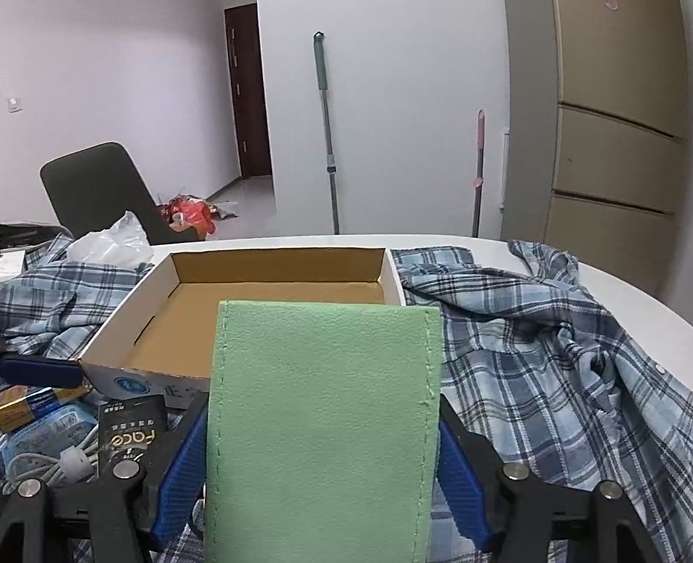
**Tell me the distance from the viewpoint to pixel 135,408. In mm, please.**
roughly 191 millimetres

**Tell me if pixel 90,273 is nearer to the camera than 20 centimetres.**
no

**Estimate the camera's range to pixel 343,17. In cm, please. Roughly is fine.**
roughly 110 centimetres

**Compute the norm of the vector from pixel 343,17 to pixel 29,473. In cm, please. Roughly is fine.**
roughly 149 centimetres

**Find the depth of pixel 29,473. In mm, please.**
roughly 139 millimetres

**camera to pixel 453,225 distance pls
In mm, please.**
roughly 1441 millimetres

